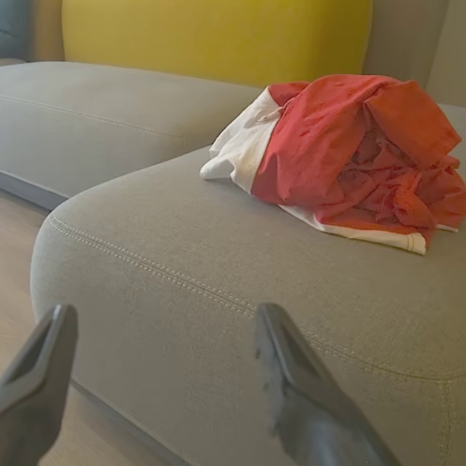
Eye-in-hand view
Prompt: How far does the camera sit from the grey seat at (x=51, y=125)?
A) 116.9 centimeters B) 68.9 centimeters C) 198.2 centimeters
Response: A) 116.9 centimeters

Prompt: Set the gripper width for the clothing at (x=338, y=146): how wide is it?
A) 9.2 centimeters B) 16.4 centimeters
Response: B) 16.4 centimeters

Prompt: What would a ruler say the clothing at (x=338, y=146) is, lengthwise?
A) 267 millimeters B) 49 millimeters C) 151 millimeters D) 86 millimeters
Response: A) 267 millimeters

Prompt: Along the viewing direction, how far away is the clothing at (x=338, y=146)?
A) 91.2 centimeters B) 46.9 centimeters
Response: B) 46.9 centimeters

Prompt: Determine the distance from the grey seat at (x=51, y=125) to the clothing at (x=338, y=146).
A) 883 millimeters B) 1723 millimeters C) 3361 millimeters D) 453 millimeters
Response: A) 883 millimeters

